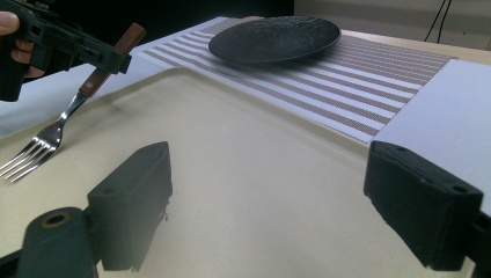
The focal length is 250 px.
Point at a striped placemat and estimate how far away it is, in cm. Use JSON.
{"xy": [349, 86], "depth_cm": 29.4}
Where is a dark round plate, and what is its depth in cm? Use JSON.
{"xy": [278, 38], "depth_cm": 42.7}
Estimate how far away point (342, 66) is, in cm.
33.6
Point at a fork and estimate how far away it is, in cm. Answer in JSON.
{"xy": [38, 152], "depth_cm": 25.8}
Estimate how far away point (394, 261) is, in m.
0.139
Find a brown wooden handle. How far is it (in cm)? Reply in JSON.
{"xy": [136, 33], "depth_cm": 27.0}
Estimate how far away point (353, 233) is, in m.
0.155
